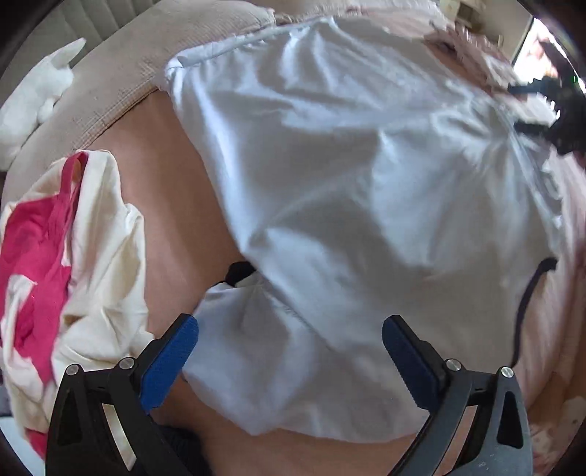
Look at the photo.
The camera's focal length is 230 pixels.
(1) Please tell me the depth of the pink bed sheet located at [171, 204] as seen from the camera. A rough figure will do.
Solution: Maybe 0.17 meters.
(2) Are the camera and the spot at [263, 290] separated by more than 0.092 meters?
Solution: yes
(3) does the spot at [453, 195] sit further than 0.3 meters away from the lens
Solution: no
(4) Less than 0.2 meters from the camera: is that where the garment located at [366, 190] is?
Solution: yes
